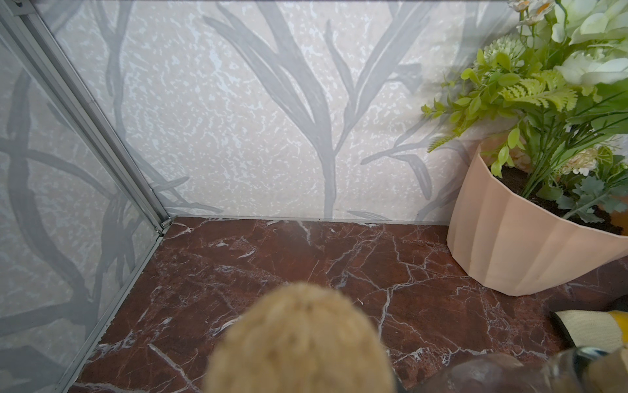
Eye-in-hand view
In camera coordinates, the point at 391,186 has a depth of 18 inches.
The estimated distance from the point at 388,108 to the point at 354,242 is 9 inches.
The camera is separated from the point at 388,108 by 14 inches.
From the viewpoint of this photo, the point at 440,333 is 13 inches away.
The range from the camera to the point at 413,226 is 18 inches.
